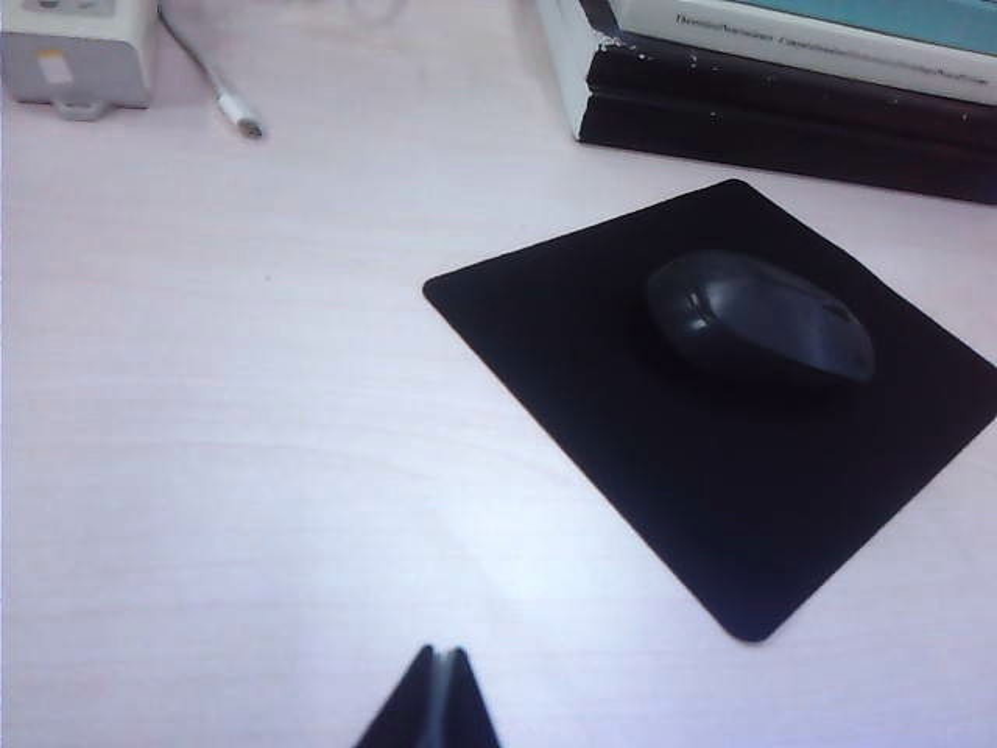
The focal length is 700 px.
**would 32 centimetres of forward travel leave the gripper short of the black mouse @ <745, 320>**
No

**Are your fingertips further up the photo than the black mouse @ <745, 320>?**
No

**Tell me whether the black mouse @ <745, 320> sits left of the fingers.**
No

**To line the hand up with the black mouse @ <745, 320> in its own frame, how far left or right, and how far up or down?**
9.5 centimetres to the right, 3.1 centimetres down

